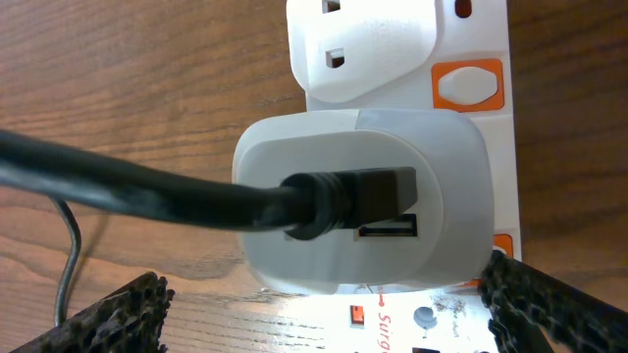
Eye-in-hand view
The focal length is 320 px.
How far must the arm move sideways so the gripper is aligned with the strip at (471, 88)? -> 1.9 in right
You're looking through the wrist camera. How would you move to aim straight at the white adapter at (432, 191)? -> 1.0 in right; 1.6 in up
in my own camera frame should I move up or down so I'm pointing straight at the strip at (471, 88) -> up
